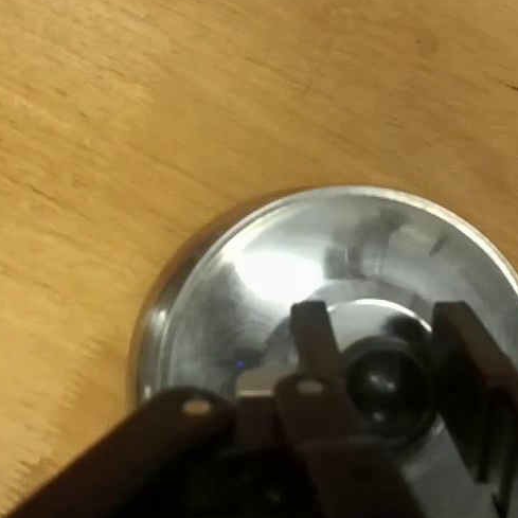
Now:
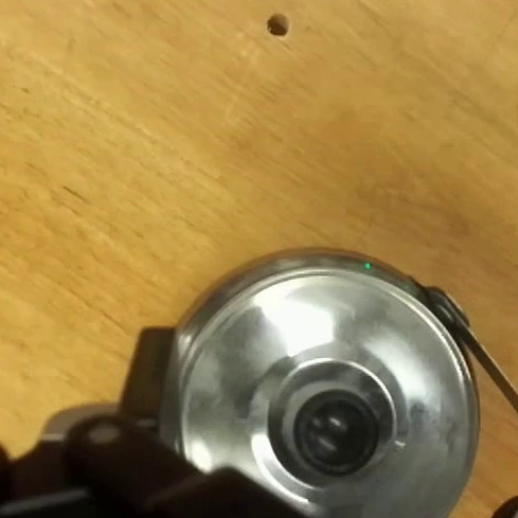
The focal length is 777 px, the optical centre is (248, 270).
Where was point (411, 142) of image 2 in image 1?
out of view
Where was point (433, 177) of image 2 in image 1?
out of view
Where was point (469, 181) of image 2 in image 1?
out of view
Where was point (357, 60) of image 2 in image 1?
out of view
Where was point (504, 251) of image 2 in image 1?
[481, 64]
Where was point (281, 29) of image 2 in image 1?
out of view
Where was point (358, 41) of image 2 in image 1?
out of view
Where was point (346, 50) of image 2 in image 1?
out of view
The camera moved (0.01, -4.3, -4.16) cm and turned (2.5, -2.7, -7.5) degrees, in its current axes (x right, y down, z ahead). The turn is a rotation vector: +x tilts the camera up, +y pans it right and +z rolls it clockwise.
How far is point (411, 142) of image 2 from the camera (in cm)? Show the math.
In image 1: out of view, so can't triangulate
Depth by eye ≈ 32.9 cm
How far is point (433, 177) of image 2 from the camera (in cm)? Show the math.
In image 1: out of view, so can't triangulate
Depth by eye ≈ 32.8 cm
